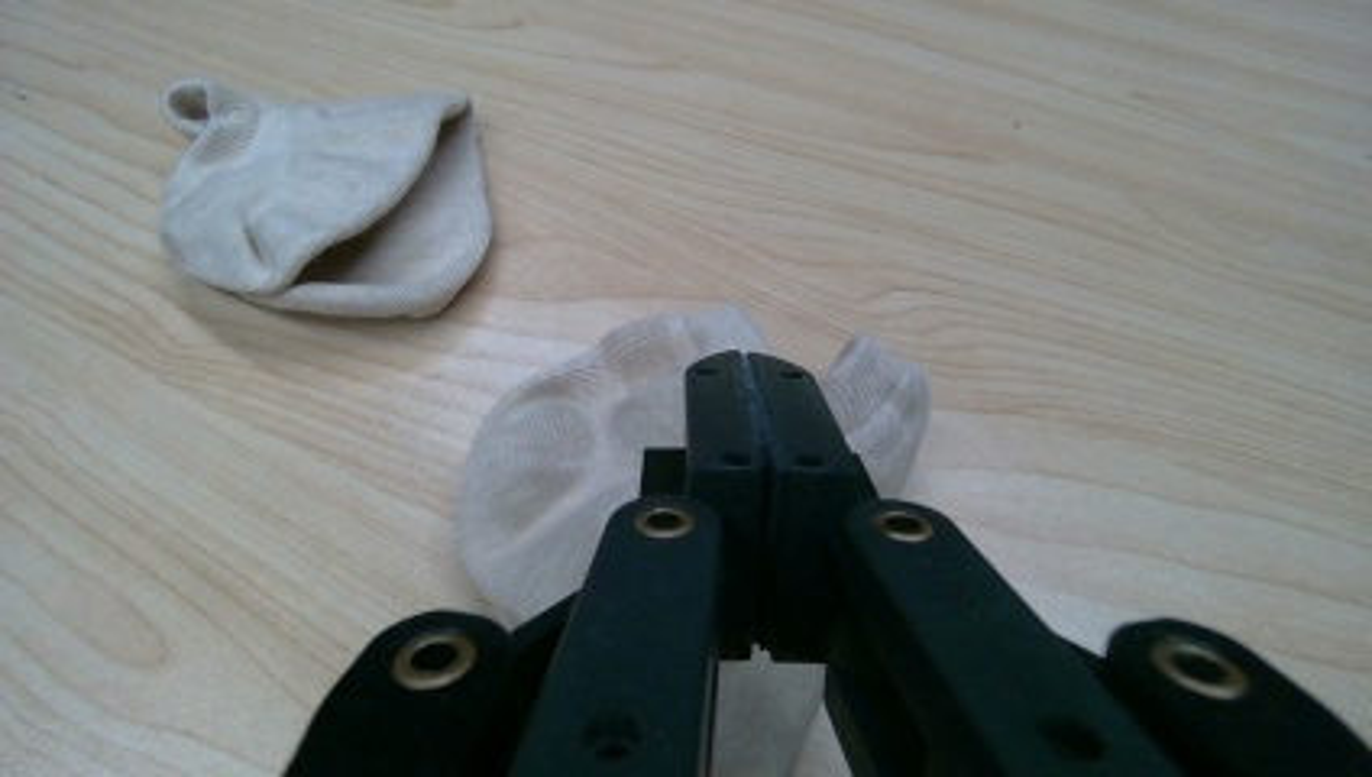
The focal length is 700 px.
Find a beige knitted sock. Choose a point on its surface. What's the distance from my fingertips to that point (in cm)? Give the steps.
Where the fingertips would meet: pixel (740, 442), depth ~ 11.2 cm
Beige knitted sock: pixel (325, 212), depth ~ 17.0 cm
Forward = object depth - fingertip depth = 17.0 - 11.2 = 5.8 cm
Right of the fingertips ~ -9.6 cm
Down from the fingertips ~ -5.2 cm
Total distance = sqrt(forward**2 + right**2 + down**2) = sqrt(5.8**2 + (-9.6)**2 + (-5.2)**2) = 12.4 cm
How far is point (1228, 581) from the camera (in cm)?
15.2
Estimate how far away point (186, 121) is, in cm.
19.5
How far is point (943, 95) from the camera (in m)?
0.249
